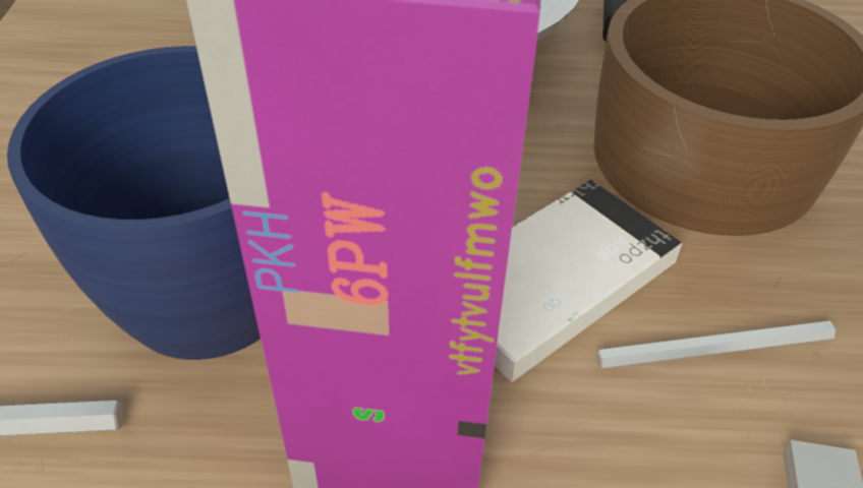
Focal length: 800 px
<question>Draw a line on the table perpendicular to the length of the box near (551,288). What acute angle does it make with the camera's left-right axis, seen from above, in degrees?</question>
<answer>49</answer>
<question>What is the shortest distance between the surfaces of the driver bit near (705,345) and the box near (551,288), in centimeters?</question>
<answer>0.9</answer>
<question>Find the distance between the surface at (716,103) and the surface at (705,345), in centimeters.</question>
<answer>12.9</answer>
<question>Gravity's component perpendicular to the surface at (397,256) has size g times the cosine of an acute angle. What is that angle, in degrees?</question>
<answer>90</answer>
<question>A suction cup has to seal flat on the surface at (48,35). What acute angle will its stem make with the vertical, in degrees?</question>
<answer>0</answer>
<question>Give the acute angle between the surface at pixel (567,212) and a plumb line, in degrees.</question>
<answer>90</answer>
